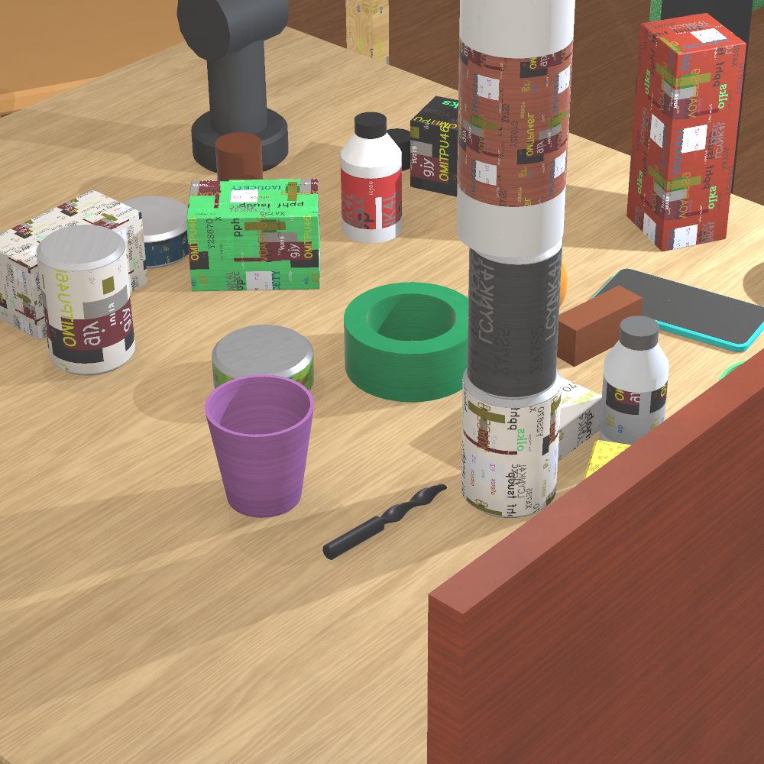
[request] If you measured from the camera, would the box at (x=684, y=130) or the bottle at (x=633, y=383) be closer?
[reply] The bottle.
[request] What distance separates the can at (x=513, y=322) from the camera? Round it.
[reply] 1.4 m.
[request] At what distance from the camera does the spot at (x=643, y=11) appear? Round it.
[reply] 4.0 m.
[request] How far off is the spot at (x=519, y=313) from whoever took this picture? Round it.
[reply] 1.4 m.
[request] Which has the larger depth value, the spot at (x=527, y=577) or the spot at (x=353, y=234)?
[reply] The spot at (x=353, y=234).
